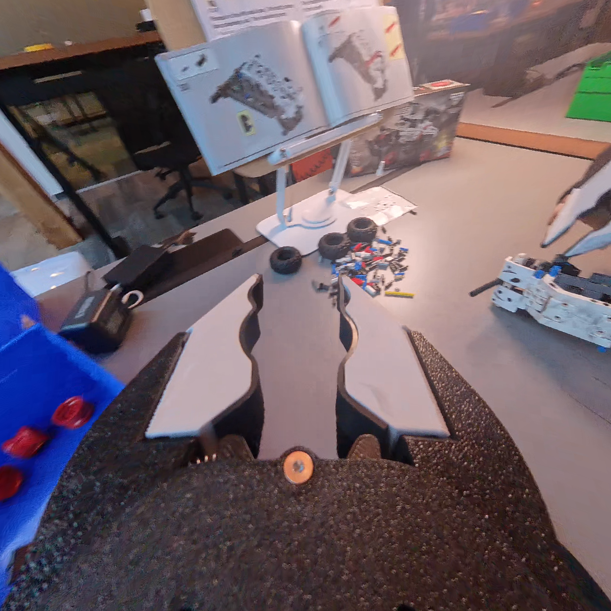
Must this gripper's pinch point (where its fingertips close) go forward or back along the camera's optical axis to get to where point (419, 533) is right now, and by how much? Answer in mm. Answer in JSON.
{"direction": "back", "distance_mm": 109}

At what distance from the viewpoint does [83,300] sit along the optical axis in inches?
14.30

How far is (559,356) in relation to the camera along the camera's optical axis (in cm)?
28.2

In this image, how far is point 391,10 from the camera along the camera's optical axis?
400 millimetres

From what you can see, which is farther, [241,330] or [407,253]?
[407,253]

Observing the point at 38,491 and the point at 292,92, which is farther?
the point at 292,92

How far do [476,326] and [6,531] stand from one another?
0.53m

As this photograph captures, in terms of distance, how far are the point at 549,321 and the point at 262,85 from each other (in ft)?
1.43

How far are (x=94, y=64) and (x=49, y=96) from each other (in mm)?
247

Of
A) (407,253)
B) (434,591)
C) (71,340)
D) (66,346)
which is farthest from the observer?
(407,253)

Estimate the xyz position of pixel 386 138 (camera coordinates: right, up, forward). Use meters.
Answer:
(0.189, 0.389, 0.597)

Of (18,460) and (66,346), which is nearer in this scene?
(66,346)

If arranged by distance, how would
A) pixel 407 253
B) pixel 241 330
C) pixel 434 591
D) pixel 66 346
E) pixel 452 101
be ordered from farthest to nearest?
pixel 452 101 → pixel 407 253 → pixel 66 346 → pixel 241 330 → pixel 434 591

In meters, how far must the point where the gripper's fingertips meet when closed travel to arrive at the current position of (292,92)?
0.33

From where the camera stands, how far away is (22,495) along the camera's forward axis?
25.9 cm

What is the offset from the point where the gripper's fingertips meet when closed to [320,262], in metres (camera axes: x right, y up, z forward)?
(0.027, 0.060, 0.291)

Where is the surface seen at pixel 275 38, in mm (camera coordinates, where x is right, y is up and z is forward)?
(-38, 334, 321)

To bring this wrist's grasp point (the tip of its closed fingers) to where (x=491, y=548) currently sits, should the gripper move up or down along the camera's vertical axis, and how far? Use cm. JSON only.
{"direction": "down", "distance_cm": 5.4}

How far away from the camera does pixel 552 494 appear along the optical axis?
20.8 cm

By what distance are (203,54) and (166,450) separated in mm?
411

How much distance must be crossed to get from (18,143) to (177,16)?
138.40 inches

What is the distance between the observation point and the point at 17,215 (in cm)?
265.0

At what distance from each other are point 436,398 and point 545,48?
4.629 feet

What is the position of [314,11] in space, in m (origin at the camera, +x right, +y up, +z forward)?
(0.012, 0.399, 0.348)

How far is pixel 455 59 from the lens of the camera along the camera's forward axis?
2.376ft

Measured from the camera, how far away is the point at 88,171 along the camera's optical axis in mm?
3057

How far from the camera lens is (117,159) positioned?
3293 millimetres
